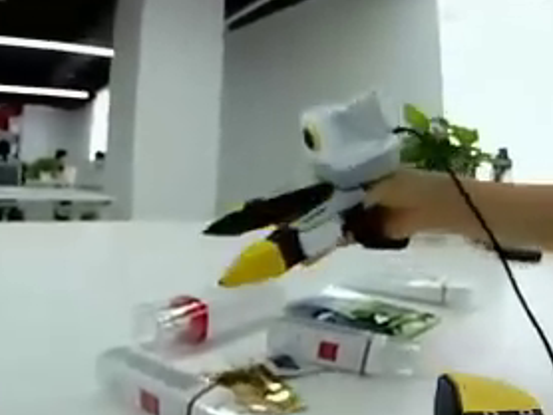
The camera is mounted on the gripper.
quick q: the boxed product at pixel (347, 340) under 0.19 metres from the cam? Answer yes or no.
no
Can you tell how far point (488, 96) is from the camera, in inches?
89.5 inches
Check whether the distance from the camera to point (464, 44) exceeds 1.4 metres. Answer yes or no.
yes
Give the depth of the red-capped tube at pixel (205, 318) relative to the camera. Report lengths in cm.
34.7 centimetres
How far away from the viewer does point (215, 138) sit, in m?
3.178 metres
